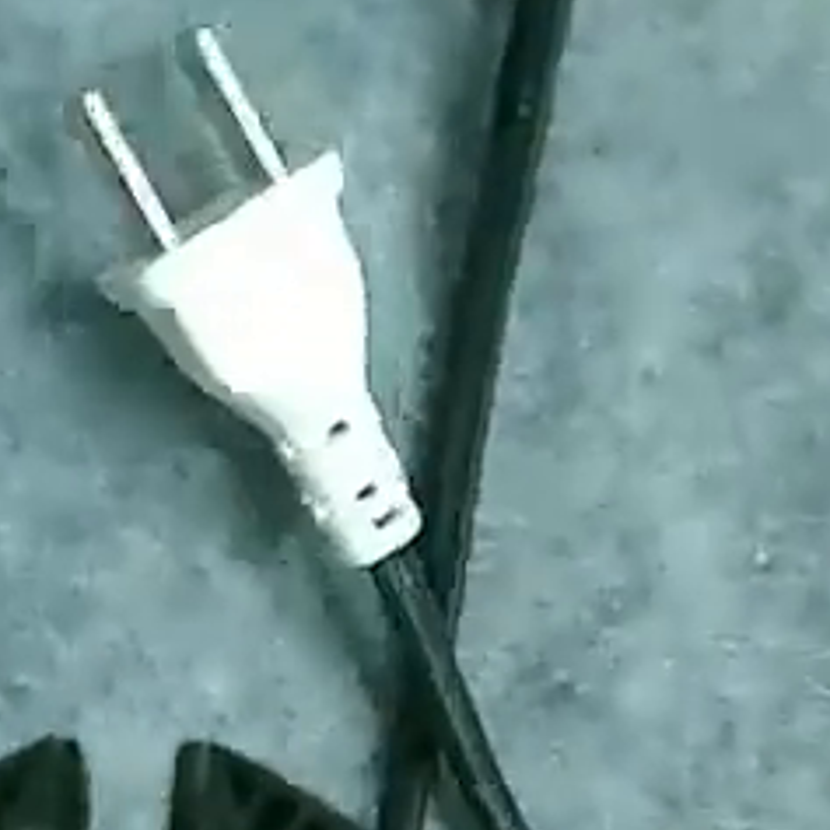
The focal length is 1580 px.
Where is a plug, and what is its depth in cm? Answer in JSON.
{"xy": [250, 292], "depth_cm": 14.1}
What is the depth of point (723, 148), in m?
0.15
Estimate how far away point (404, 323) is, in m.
0.16
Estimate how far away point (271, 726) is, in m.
0.17
